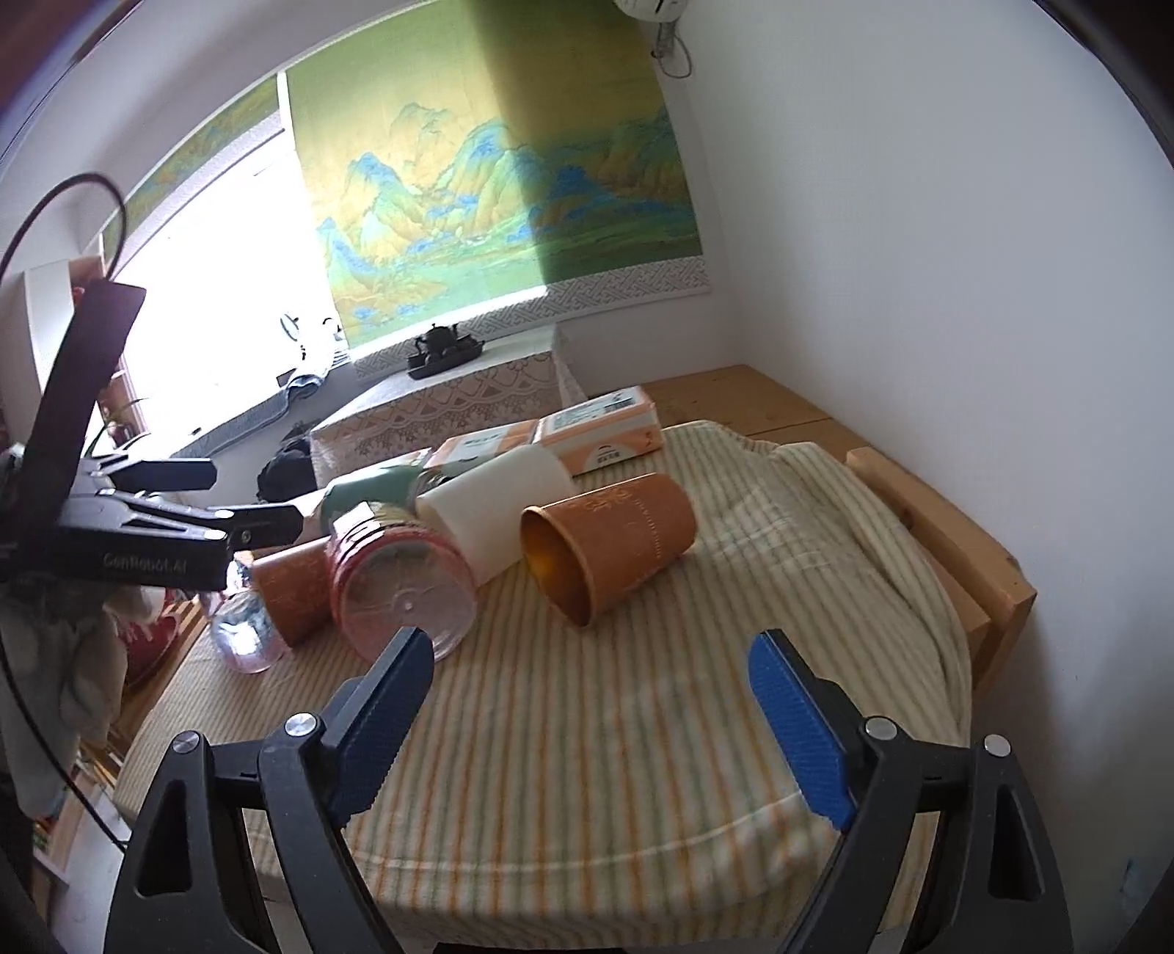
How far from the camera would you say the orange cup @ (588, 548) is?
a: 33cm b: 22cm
b
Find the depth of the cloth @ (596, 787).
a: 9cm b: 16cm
b
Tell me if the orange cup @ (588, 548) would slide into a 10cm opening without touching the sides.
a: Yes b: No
a
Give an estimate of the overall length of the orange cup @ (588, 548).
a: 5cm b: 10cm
b
